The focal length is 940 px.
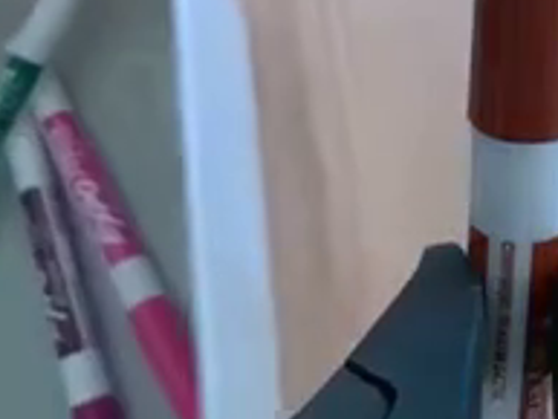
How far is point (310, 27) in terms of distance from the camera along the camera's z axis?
0.276 m

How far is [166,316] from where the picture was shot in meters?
0.259

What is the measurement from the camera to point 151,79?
0.282 meters

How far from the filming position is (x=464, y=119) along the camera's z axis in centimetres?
25.9

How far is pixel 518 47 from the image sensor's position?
0.086m

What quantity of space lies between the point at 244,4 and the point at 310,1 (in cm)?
2.0

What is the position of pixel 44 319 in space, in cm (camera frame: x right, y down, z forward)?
(-6.3, 2.9, 27.6)

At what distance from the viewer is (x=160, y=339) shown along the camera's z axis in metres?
0.257

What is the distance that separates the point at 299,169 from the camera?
269mm

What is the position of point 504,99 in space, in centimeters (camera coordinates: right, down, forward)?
(2.2, -1.1, 8.9)

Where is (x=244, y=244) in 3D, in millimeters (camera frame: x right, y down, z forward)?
(-7, 8, 238)

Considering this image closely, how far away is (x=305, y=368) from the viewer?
0.848 feet

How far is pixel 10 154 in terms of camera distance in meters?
0.282

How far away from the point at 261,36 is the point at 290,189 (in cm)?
4.8

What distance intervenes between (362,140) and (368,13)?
39 millimetres
